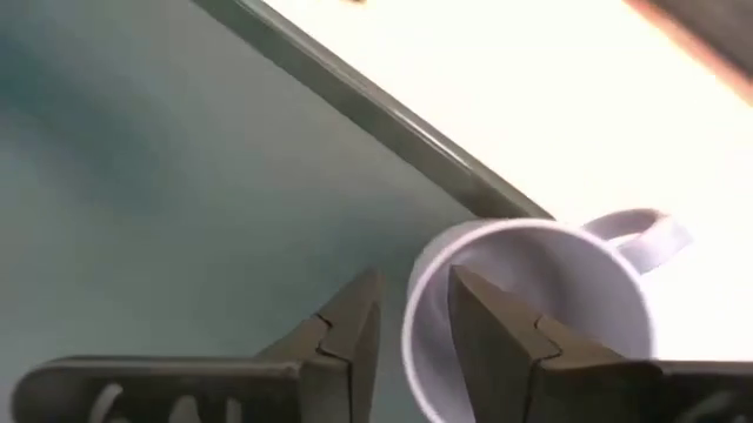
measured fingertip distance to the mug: 9.8 centimetres
